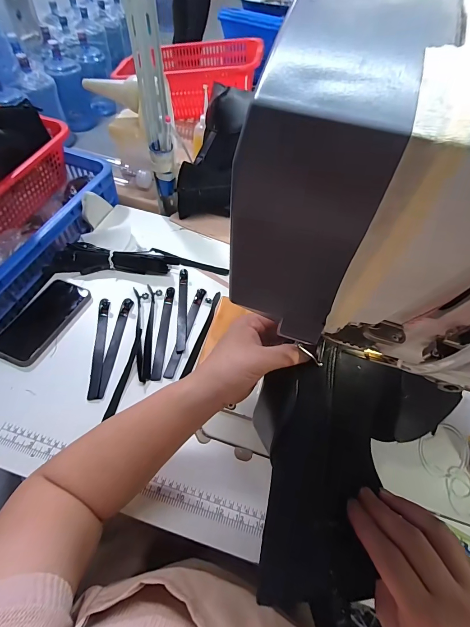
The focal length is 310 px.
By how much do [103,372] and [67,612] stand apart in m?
0.29

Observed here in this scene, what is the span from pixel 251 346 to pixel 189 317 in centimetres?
27.0

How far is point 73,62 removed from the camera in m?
1.92

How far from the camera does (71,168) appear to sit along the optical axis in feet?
2.30

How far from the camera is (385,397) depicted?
0.32 metres

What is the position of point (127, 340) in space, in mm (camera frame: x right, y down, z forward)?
(-174, 44, 504)

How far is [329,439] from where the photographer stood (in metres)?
0.26

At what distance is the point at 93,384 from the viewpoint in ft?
1.49

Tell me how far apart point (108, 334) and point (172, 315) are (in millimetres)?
109

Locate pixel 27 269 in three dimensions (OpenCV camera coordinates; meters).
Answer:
(-0.362, -0.076, 0.543)

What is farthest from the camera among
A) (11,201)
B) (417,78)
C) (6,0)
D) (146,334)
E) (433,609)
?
(6,0)

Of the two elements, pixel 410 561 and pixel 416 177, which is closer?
pixel 416 177

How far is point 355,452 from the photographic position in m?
0.28

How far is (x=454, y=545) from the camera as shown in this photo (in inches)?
8.54

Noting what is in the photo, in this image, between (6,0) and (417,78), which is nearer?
(417,78)

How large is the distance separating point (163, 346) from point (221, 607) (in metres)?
0.33

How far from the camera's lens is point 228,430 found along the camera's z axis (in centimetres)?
43.1

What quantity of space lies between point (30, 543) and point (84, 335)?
1.006 feet

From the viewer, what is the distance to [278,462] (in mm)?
262

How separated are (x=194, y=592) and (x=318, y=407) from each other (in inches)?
7.11

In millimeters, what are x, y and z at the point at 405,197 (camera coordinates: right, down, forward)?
(53, -36, 96)

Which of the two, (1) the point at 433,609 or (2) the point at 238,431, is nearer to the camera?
(1) the point at 433,609

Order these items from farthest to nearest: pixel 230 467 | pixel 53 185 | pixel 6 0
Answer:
pixel 6 0
pixel 53 185
pixel 230 467
